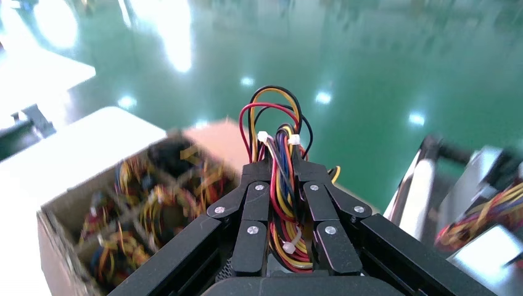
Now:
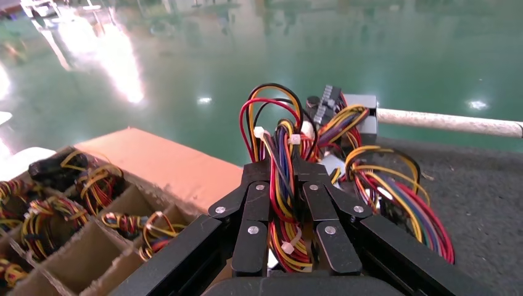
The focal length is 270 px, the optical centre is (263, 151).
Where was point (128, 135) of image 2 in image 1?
[229, 128]
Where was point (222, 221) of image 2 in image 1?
on the gripper
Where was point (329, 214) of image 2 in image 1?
on the gripper
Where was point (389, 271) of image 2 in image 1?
on the gripper
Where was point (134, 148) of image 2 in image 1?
[238, 146]
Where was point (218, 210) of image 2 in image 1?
on the gripper
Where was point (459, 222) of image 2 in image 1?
out of view
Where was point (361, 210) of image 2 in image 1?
on the gripper
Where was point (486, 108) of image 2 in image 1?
out of view
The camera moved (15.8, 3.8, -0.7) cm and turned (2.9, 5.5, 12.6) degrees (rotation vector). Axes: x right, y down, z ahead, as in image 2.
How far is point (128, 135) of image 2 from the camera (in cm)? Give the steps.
In image 1: (229, 128)
Lens distortion: small
With the camera's turn undone = (229, 128) rotated by (-2.9, -5.5, -12.6) degrees = (200, 152)
Shift in x = 200 − 128 = 72 px
Pixels from centre = 200 − 263 = -63 px
Depth = (focal length × move right − pixels from centre × move ahead) / shift = (270 × 15.8 − (-63) × (-0.7)) / 72 = (4266 − 44.1) / 72 = 4221.9 / 72 = 58.6 cm
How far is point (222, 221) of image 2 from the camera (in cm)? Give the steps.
In image 1: it moves with the camera, so can't triangulate
Depth by eye ≈ 9.9 cm
